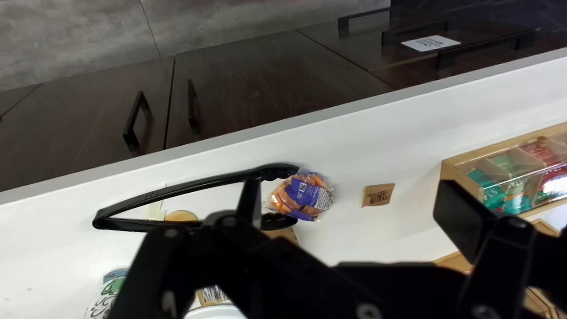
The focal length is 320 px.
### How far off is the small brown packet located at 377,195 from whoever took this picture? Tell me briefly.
Its depth is about 59.7 cm.

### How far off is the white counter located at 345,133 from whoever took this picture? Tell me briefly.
Its depth is about 49.9 cm.

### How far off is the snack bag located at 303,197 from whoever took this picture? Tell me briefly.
Its depth is about 51.0 cm.

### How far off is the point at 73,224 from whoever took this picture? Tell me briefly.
Its depth is about 45.3 cm.

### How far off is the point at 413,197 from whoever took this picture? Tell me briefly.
Its depth is about 62.9 cm.

